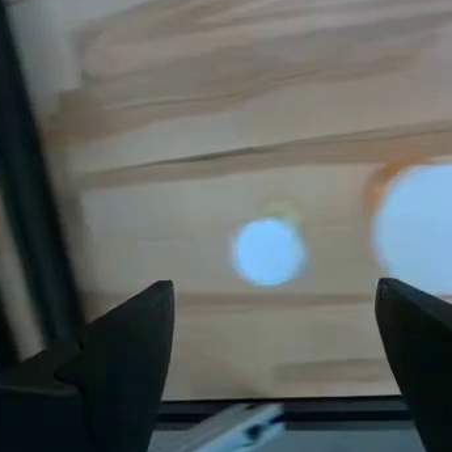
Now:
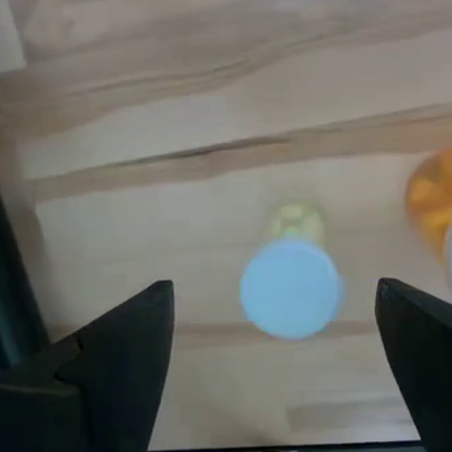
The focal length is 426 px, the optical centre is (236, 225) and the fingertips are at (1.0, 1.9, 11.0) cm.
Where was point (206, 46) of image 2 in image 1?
[215, 78]
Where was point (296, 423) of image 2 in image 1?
[279, 379]
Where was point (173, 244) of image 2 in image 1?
[186, 228]
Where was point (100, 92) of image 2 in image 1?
[134, 109]
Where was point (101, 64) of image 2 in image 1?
[137, 88]
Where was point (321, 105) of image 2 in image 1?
[302, 125]
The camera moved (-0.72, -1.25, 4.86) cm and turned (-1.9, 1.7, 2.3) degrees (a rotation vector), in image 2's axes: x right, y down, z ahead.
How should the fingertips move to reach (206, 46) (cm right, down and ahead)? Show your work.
Same point in image 1: (215, 78)
Lens distortion: small
With the camera's turn undone = (215, 78) rotated by (1.9, -1.7, -2.3) degrees = (196, 63)
Shift in y = 63 - 46 = 17 px
Pixels from centre = 63 - 225 = -162 px
Depth = (focal length * move down - pixels from centre * move ahead) / shift = (426 * (-1.25) - (-162) * 4.86) / 17 = (-532.5 - (-787.32)) / 17 = 254.82 / 17 = 15.0 cm
Right of the camera = (x - centre x) * depth / focal length = (206 - 236) * 15.0 / 426 = -1.1 cm
Down from the camera = (y - centre y) * depth / focal length = (46 - 225) * 15.0 / 426 = -6.3 cm
From the fingertips = (right, down, depth) - fingertips = (-1.1, -6.3, 15.0) - (1.0, 1.9, 11.0) = (-2.1, -8.2, 4.0) cm
Between the fingers? no
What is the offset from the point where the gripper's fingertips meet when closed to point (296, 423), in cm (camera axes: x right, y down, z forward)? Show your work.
Same point in image 1: (279, 379)
Lens distortion: small
With the camera's turn undone = (279, 379) rotated by (1.9, -1.7, -2.3) degrees = (272, 361)
Shift in y = 361 - 423 = -62 px
Pixels from centre = 361 - 225 = 136 px
Depth = (focal length * move down - pixels from centre * move ahead) / shift = (426 * (-1.25) - 136 * 4.86) / (-62) = (-532.5 - 660.96) / (-62) = -1193.46 / (-62) = 19.2 cm
Right of the camera = (x - centre x) * depth / focal length = (296 - 236) * 19.2 / 426 = 2.7 cm
Down from the camera = (y - centre y) * depth / focal length = (423 - 225) * 19.2 / 426 = 8.9 cm
From the fingertips = (right, down, depth) - fingertips = (2.7, 8.9, 19.2) - (1.0, 1.9, 11.0) = (1.7, 7.0, 8.2) cm
Between the fingers? no
